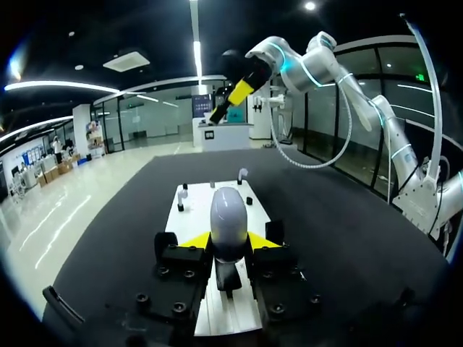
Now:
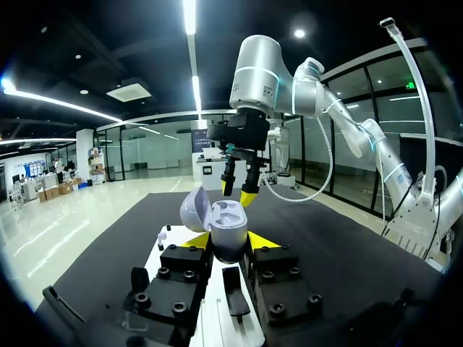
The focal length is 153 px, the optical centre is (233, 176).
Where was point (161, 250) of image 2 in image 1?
[181, 213]
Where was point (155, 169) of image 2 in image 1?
[154, 137]
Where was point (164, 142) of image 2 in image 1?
[163, 109]
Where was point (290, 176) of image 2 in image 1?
[292, 144]
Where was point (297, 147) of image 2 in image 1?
[300, 117]
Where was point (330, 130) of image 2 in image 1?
[335, 104]
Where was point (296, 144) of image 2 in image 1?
[299, 113]
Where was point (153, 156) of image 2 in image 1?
[152, 124]
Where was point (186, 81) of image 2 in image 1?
[187, 46]
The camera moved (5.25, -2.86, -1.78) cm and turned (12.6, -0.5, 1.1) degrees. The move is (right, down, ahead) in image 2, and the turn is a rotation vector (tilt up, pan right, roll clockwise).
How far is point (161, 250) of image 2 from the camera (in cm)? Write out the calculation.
Same point in image 1: (181, 213)
Lens distortion: too large to triangulate
Depth by eye ≈ 24.0 cm
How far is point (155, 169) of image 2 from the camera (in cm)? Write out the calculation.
Same point in image 1: (154, 137)
Lens distortion: too large to triangulate
Depth by eye ≈ 474.9 cm
